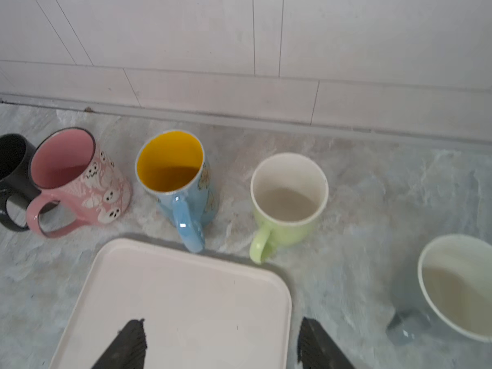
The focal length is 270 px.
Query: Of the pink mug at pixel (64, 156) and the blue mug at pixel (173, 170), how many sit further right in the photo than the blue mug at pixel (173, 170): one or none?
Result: none
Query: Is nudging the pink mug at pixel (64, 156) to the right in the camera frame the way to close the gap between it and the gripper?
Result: yes
